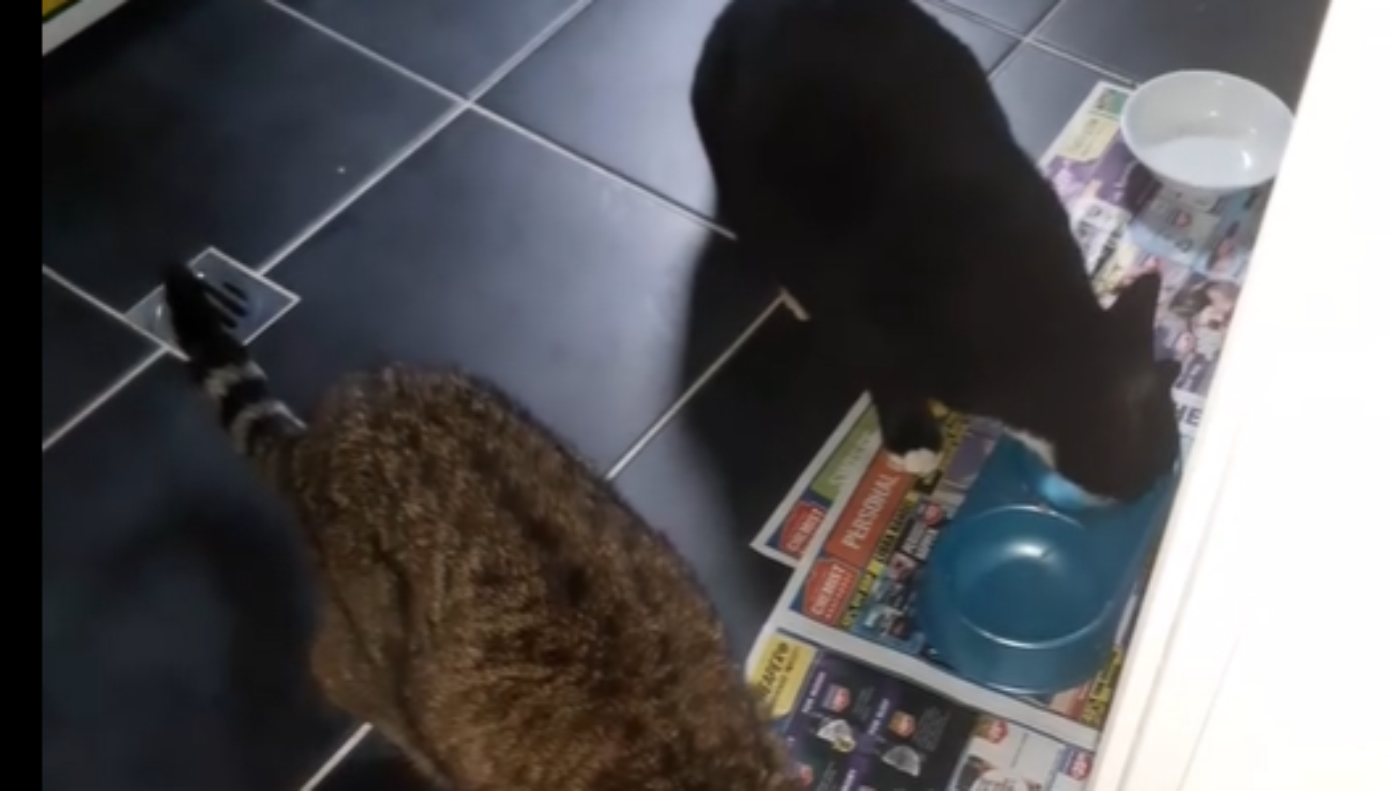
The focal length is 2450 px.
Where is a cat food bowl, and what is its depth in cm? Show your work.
Pixel: (1035, 576)
Edge pixels: (950, 665), (1175, 470)
Span in the image = √((1175 - 950)² + (665 - 470)²) = 298 px
Real span ≈ 20.6 cm
Distance = focal length × real span / span in the image = 2450 × 20.6 / 298 = 169.4 cm
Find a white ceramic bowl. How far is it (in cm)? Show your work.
Pixel: (1206, 130)
Edge pixels: (1122, 119), (1288, 143)
Span in the image = √((1288 - 1122)² + (143 - 119)²) = 168 px
Real span ≈ 13.7 cm
Distance = focal length × real span / span in the image = 2450 × 13.7 / 168 = 199.8 cm
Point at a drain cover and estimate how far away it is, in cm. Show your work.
Pixel: (225, 293)
Edge pixels: (130, 309), (291, 293)
Span in the image = √((291 - 130)² + (309 - 293)²) = 162 px
Real span ≈ 12.3 cm
Distance = focal length × real span / span in the image = 2450 × 12.3 / 162 = 186.0 cm
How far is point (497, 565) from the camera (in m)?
1.401
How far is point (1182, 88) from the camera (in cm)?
199.5
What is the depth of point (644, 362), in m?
1.840
